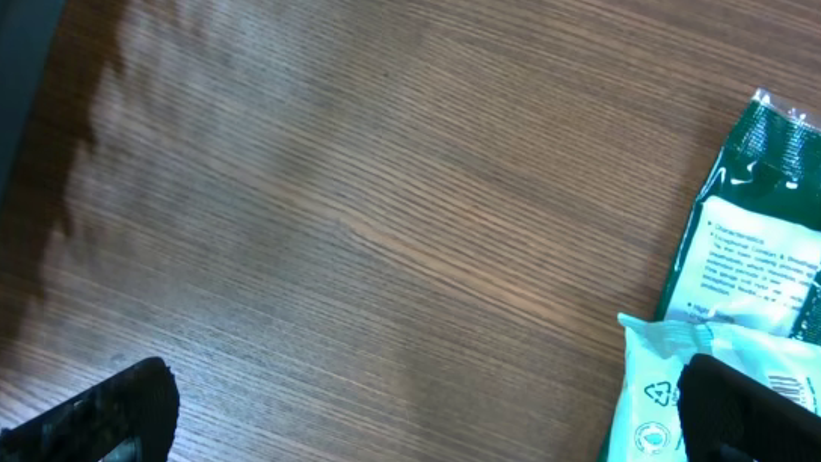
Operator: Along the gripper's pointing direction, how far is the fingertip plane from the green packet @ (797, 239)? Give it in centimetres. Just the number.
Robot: 10
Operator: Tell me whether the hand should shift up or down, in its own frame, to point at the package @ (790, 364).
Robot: down
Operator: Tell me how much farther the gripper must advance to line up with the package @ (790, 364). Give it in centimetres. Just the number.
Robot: 7
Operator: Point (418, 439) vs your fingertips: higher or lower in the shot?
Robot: lower
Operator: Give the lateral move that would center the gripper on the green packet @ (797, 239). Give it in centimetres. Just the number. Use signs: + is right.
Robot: +15
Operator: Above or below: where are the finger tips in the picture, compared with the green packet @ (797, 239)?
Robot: below
